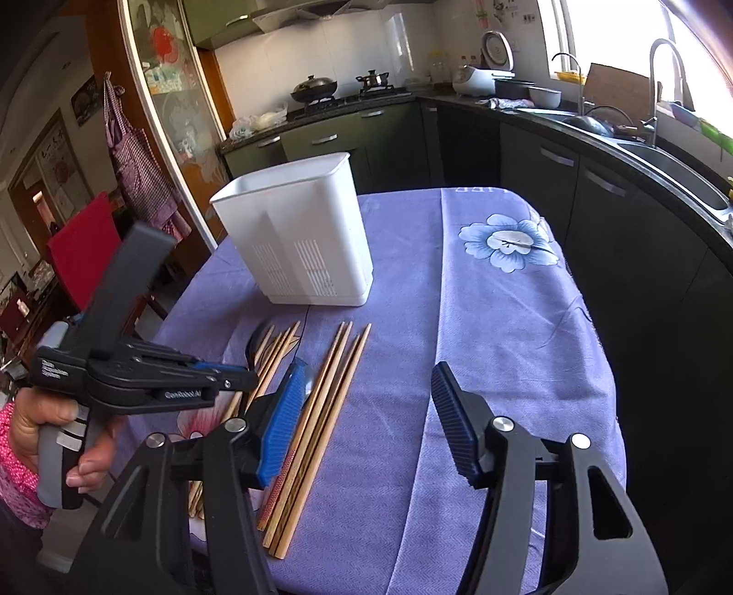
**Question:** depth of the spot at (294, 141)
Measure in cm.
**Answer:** 140.3cm

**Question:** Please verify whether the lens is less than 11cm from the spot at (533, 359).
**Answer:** No

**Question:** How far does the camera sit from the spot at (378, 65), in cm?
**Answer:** 160.3cm

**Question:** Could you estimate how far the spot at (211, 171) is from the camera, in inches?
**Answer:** 53.1in

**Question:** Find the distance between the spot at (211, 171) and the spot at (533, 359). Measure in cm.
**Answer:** 174.0cm

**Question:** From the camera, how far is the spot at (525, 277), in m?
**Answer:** 0.294m

